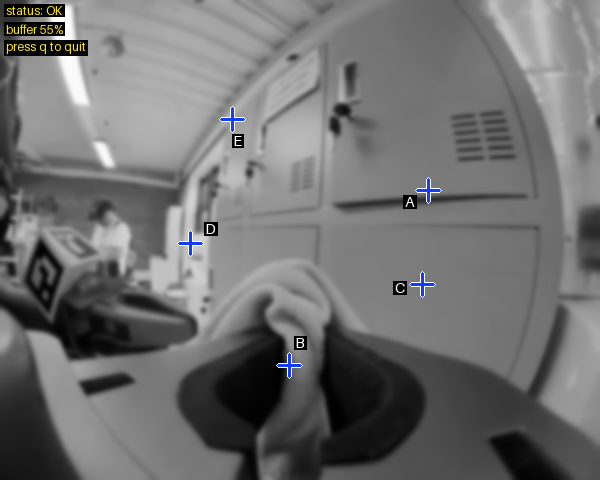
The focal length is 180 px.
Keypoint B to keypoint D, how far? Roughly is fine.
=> around 444 centimeters
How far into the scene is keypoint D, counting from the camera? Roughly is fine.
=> around 379 centimeters
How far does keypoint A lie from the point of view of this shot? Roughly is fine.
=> around 18 centimeters
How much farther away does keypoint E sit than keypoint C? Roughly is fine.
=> around 50 centimeters
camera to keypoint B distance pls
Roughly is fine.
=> around 9 centimeters
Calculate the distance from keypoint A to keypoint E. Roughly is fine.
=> around 82 centimeters
